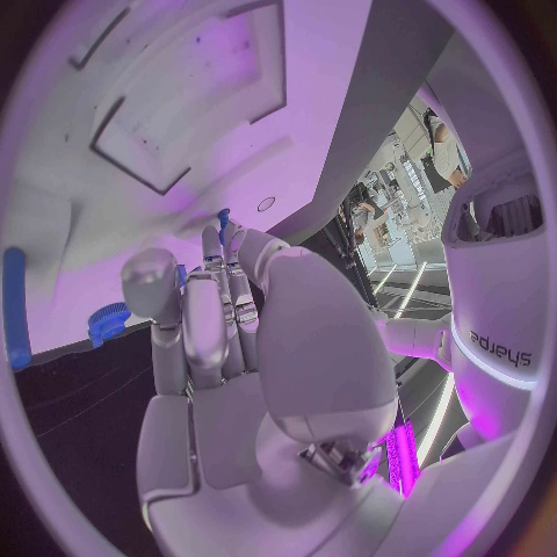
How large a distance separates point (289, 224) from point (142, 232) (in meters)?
0.27

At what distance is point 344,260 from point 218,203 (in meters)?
0.68

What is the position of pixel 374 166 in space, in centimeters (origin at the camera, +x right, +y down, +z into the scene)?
(170.0, -149.7, 203.6)

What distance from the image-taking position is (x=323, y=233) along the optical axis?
2.299ft

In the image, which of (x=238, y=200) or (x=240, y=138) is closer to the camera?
(x=240, y=138)

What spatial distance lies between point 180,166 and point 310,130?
0.10 metres

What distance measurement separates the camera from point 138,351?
1.900 ft

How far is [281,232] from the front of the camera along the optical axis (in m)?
0.32

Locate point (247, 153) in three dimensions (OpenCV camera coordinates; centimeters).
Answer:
(-1.7, -6.5, 8.9)

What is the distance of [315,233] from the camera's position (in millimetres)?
640

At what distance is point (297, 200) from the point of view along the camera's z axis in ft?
0.70

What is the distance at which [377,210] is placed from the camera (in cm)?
236.5

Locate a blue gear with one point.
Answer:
[110,319]

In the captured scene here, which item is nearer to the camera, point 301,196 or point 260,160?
point 260,160

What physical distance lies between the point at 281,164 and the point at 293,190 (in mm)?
62

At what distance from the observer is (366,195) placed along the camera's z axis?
7.704 ft

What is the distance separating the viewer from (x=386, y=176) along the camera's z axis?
2315 mm

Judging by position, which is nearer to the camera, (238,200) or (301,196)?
(238,200)
